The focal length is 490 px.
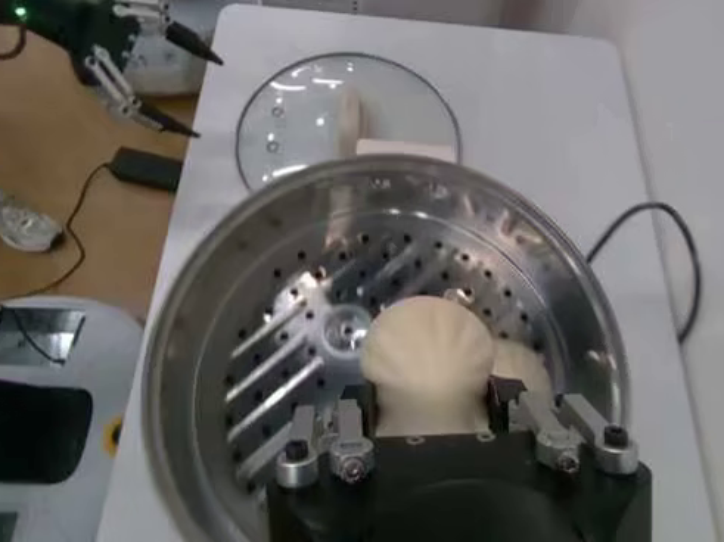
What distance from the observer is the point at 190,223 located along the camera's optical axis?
1.902 feet

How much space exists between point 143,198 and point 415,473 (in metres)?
1.506

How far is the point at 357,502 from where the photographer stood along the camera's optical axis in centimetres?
13.3

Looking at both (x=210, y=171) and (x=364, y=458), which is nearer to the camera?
(x=364, y=458)

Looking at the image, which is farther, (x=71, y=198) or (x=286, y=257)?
(x=71, y=198)

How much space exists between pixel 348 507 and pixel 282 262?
27.8cm

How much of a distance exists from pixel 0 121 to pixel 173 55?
22.17 inches

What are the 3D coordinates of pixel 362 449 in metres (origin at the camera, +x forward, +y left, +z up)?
(0.147, 0.000, -0.054)

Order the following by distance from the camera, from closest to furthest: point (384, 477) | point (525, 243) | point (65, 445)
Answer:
1. point (384, 477)
2. point (525, 243)
3. point (65, 445)

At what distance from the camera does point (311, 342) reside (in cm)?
36.9

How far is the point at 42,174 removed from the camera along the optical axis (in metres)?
1.512

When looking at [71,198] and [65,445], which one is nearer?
[65,445]

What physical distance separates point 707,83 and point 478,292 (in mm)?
344

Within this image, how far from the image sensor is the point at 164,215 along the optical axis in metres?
1.452

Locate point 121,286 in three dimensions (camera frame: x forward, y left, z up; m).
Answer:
(1.367, 0.637, -0.042)

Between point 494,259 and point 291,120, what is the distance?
0.350m

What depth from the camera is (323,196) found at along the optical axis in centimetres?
37.3

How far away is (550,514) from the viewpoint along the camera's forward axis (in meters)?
0.119

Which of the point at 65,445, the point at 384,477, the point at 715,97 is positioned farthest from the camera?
the point at 65,445

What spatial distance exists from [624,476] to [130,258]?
1.450 metres

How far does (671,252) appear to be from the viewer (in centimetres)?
51.9

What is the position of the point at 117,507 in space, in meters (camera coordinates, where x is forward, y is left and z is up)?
(0.467, 0.223, -0.217)

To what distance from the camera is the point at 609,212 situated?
55.0cm
